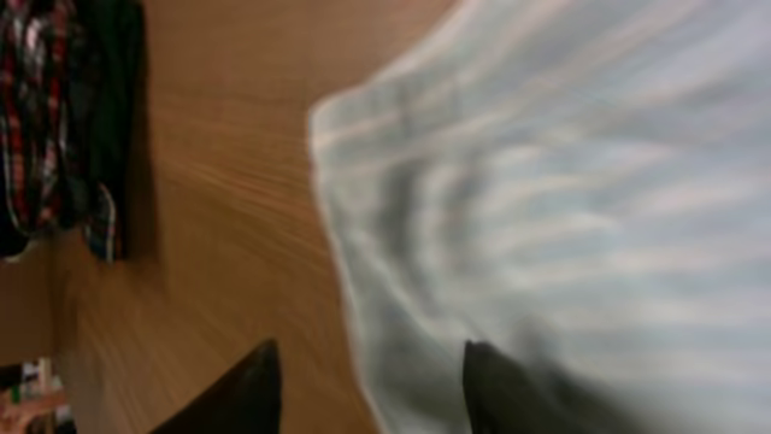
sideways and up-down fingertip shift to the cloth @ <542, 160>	3.6 cm to the right and 4.6 cm up
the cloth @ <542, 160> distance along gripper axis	1.3 cm
